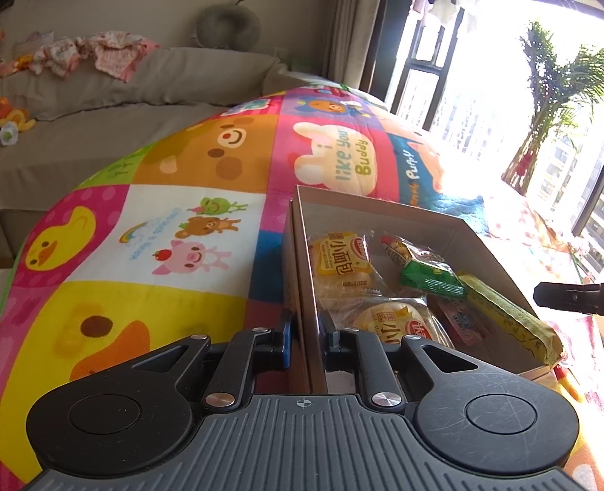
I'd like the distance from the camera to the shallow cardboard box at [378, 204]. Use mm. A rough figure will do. 259
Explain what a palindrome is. A palindrome is a word or phrase that reads the same forwards and backwards, such as "level".
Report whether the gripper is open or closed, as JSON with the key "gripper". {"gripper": "open"}
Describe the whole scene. A dark gripper reaches toward an open box holding several wrapped packages, which sits on a colourful surface printed with cartoon animals. Behind it is a grey-beige sofa with a pink patterned cloth on its back. Bright daylight comes through large windows on the right, where a leafy green plant and tall buildings can be seen.
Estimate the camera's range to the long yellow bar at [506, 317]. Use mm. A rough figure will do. 168
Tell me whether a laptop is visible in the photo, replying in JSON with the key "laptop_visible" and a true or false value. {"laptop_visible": false}
